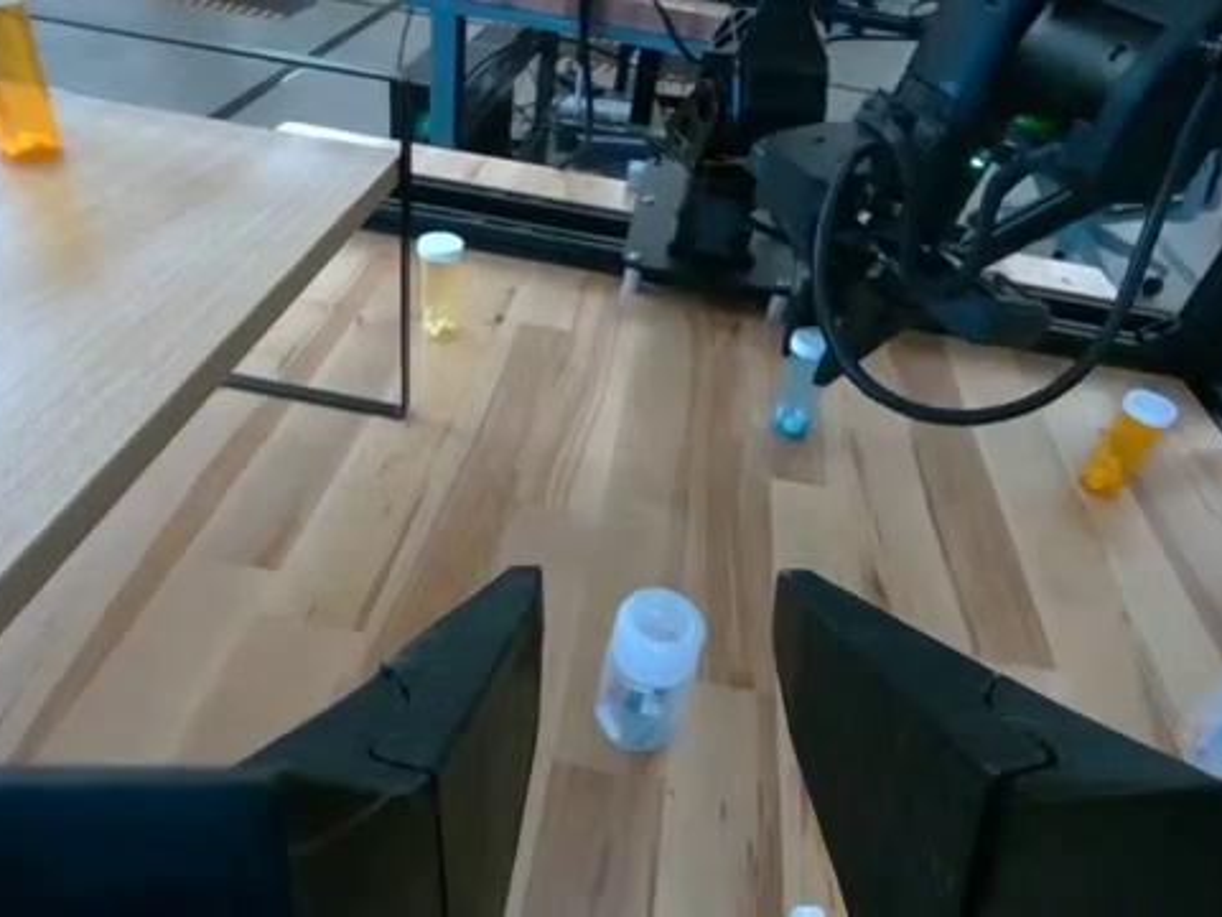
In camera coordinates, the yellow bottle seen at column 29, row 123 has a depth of 12.2 inches.
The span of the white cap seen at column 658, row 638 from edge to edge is 1.3 inches.
